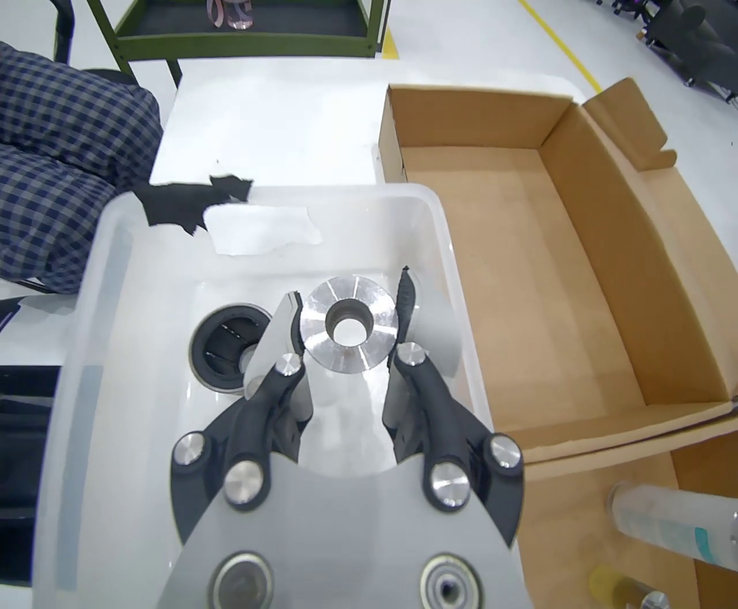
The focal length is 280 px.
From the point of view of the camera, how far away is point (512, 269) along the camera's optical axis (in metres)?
0.265

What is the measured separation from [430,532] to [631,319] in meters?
0.301

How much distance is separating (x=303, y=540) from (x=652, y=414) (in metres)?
0.272

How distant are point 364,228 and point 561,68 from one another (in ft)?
8.243

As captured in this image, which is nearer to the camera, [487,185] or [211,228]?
[211,228]

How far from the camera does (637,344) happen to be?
23.0cm

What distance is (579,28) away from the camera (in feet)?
6.920

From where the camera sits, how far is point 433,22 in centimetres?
172.3

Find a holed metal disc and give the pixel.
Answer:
(376, 306)

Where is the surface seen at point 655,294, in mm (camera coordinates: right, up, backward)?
(255, -2, -216)

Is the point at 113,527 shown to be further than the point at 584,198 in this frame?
No

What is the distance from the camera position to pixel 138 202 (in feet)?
0.511

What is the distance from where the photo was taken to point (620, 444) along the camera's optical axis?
14.9cm

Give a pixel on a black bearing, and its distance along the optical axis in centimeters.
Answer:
(222, 346), 18.0 centimeters

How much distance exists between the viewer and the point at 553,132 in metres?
0.309

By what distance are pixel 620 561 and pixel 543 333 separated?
183mm

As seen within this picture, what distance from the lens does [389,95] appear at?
10.11 inches

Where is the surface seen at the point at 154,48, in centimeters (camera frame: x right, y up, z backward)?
(-49.4, 59.2, -61.0)

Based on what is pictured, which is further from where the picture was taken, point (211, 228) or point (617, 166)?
point (617, 166)
